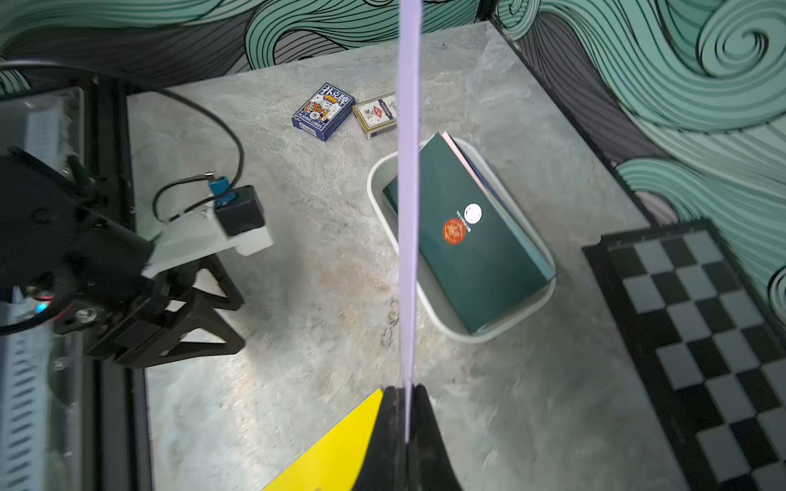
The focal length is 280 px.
Operator: To set a sponge in the opposite half of the image from the chessboard located at [702, 334], should the robot put it in the right or left half?
Robot: left
Operator: Which side of the chessboard located at [702, 334] do I nudge, left or right, so it ends up closer to the middle of the image?
Robot: right
